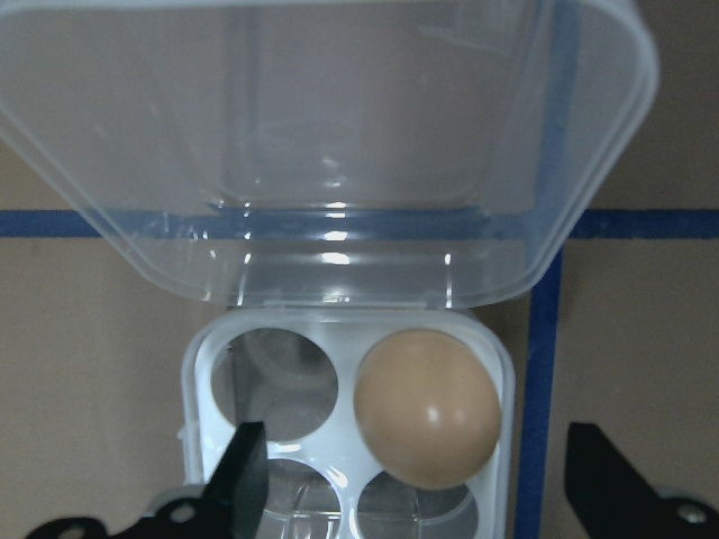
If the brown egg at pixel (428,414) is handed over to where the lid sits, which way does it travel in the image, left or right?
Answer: left
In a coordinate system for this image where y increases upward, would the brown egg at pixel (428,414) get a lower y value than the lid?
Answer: yes
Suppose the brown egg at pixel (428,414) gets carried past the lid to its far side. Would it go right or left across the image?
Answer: left
